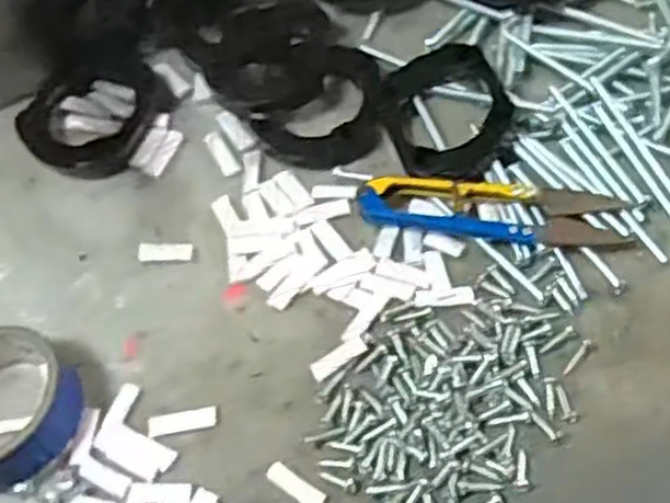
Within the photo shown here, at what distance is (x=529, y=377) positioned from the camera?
27.3 centimetres

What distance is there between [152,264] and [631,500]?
7.62 inches

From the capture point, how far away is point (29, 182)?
0.356 metres

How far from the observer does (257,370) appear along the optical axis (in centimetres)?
29.5

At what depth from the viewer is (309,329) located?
0.300 metres

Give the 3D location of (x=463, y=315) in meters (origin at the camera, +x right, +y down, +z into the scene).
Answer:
(0.046, 0.023, 0.289)

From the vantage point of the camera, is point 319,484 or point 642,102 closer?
point 319,484

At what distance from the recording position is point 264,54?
35.3 centimetres

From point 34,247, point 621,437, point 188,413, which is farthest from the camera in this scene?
point 34,247

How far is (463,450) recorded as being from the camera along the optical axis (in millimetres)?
263

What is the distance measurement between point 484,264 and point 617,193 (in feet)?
0.193

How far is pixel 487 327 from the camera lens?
0.284m

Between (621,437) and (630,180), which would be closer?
(621,437)

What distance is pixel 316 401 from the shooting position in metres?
0.284

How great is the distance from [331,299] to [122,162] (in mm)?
110

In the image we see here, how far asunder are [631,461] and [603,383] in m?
0.028

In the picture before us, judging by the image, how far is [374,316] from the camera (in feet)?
0.967

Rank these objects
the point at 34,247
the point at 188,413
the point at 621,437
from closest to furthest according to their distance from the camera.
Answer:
the point at 621,437 < the point at 188,413 < the point at 34,247

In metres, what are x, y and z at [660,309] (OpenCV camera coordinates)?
(0.116, 0.021, 0.280)

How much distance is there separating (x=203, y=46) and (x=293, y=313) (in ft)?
0.423

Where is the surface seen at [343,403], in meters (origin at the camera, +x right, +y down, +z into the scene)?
(0.003, 0.052, 0.281)

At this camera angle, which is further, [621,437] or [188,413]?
[188,413]

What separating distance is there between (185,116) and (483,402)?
17.7 centimetres
